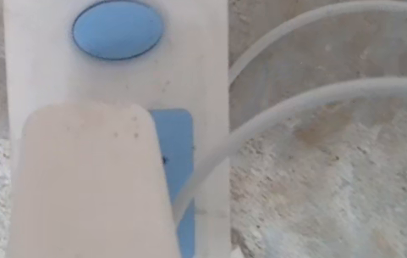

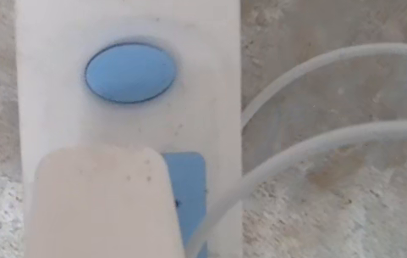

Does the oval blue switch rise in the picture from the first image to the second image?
no
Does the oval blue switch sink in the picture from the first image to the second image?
yes
